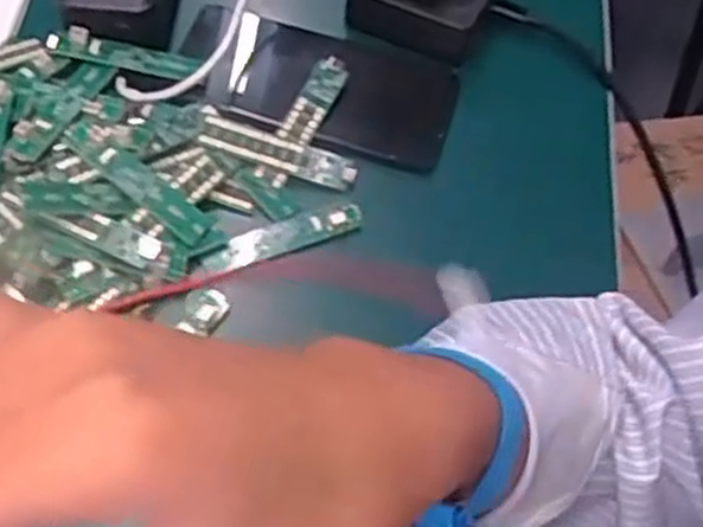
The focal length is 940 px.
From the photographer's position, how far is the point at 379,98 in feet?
1.682

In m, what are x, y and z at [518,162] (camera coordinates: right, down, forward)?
(0.089, -0.054, 0.508)

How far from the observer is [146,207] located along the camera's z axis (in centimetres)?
45.7

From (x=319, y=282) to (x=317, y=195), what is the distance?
0.154 ft

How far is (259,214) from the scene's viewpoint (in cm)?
48.4

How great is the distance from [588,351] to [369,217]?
170 mm

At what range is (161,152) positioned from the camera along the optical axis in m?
0.480

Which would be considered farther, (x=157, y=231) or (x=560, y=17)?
(x=560, y=17)

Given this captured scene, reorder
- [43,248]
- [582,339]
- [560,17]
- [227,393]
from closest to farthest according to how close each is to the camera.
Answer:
[227,393], [582,339], [43,248], [560,17]

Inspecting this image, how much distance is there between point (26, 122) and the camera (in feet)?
1.496

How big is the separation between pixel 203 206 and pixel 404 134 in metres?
0.114

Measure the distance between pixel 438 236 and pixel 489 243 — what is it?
0.028m

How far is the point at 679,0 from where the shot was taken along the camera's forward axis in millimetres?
1430

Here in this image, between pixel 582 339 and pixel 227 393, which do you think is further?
pixel 582 339

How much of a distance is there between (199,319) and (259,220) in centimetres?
6.7

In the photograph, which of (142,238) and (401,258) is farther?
(401,258)

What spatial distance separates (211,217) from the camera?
472 mm

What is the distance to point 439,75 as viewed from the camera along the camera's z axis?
523 mm

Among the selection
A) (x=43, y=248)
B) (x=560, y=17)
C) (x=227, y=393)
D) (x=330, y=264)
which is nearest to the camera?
(x=227, y=393)

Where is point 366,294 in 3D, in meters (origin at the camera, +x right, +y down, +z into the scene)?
(0.007, 0.015, 0.474)

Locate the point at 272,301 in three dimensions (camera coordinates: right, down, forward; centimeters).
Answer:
(-4.0, 1.9, 46.6)

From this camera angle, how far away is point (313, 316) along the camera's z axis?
47.0cm
